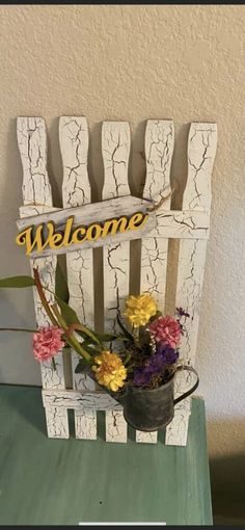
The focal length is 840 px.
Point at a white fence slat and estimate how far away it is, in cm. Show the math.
Pixel: (78, 257)
Edges: (72, 116), (87, 438)
Size in the image = sqrt((87 - 72)**2 + (438 - 116)**2) = 322 px
True size ~ 35.4 cm
Distance = focal length * true size / size in the image = 840 * 35.4 / 322 = 92.3 cm
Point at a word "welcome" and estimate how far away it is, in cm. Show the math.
Pixel: (77, 233)
Edges: (16, 241), (146, 220)
Size in the image = sqrt((146 - 16)**2 + (241 - 220)**2) = 132 px
True size ~ 14.7 cm
Distance = focal length * true size / size in the image = 840 * 14.7 / 132 = 93.5 cm
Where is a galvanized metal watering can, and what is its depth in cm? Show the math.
Pixel: (154, 403)
Edges: (126, 420), (198, 378)
Size in the image = sqrt((198 - 126)**2 + (420 - 378)**2) = 83 px
True size ~ 9.5 cm
Distance = focal length * true size / size in the image = 840 * 9.5 / 83 = 96.1 cm
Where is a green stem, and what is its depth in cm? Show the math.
Pixel: (72, 338)
Edges: (52, 306), (89, 363)
Size in the image = sqrt((89 - 52)**2 + (363 - 306)**2) = 68 px
True size ~ 7.7 cm
Distance = focal length * true size / size in the image = 840 * 7.7 / 68 = 95.1 cm
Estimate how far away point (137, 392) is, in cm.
93.7
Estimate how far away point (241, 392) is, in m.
1.113
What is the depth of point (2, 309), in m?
1.070
